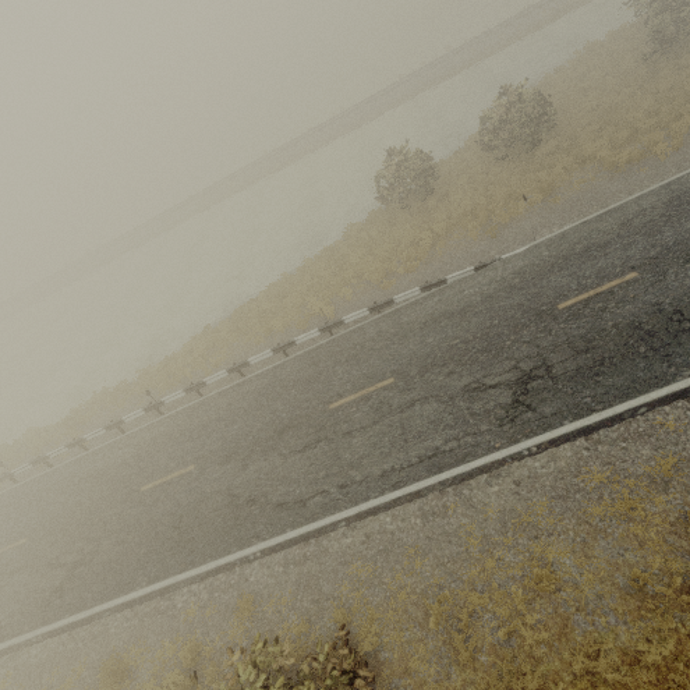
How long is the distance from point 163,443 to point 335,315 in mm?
8306

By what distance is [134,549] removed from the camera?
45.1 ft

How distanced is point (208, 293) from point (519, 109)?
19626mm

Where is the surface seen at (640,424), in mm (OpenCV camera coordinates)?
(6383, 1693, 10005)

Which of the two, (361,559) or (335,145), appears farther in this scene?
(335,145)

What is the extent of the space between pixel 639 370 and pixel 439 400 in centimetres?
473

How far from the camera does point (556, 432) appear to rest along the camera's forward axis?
416 inches

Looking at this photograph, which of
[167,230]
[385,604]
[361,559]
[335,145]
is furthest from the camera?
[167,230]

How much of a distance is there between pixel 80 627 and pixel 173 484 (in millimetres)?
4371

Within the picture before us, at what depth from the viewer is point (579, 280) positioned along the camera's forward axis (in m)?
13.4

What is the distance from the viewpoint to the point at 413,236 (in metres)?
19.9

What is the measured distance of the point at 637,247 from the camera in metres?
13.3

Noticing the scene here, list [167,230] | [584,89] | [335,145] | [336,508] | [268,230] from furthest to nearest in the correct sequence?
[167,230], [335,145], [268,230], [584,89], [336,508]

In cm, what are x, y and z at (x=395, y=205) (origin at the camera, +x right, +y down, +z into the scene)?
(253, -719, 2262)

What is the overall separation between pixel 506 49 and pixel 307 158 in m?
18.6

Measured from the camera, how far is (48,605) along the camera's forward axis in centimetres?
1376

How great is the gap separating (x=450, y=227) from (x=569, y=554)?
13.7 m

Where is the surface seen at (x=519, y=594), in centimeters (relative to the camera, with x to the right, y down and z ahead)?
(320, 459, 862)

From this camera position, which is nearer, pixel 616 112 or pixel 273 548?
pixel 273 548

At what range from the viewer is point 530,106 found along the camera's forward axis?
19.7 meters

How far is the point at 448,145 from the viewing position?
26.8m

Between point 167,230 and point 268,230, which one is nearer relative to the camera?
point 268,230
